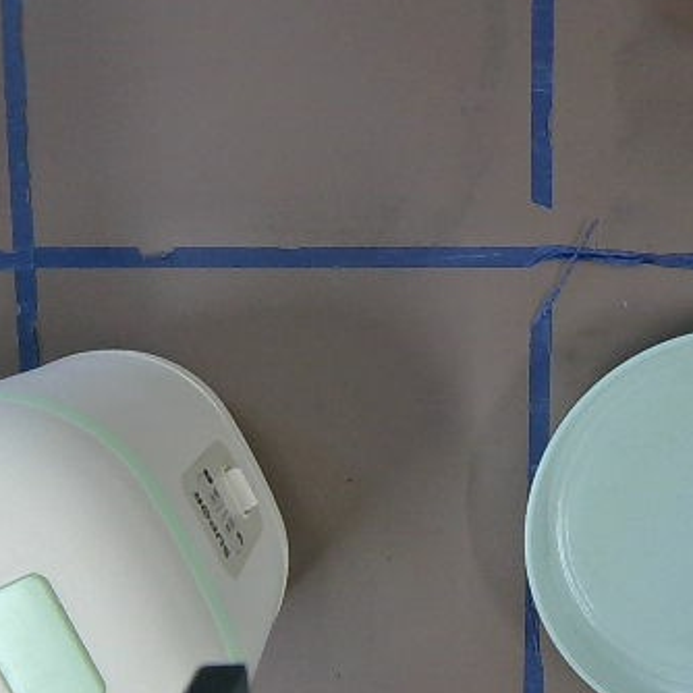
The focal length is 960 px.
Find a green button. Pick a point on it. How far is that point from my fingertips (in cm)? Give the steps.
Where the fingertips would meet: pixel (538, 686), depth ≈ 16.0 cm
Green button: pixel (19, 621), depth ≈ 28.3 cm
Forward = object depth - fingertip depth = 28.3 - 16.0 = 12.3 cm
Right of the fingertips ≈ -14.5 cm
Down from the fingertips ≈ 2.8 cm
Distance = √(forward² + right² + down²) = √(12.3² + (-14.5)² + 2.8²) = 19.2 cm
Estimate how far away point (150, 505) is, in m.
0.308
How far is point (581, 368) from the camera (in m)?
0.462
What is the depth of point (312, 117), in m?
0.445
